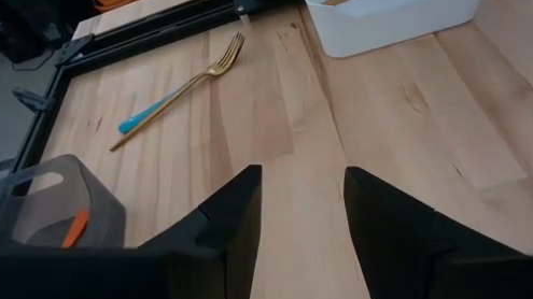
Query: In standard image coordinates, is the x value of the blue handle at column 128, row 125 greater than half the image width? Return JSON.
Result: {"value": "no"}
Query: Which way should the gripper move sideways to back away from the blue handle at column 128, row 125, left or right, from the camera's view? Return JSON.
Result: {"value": "right"}
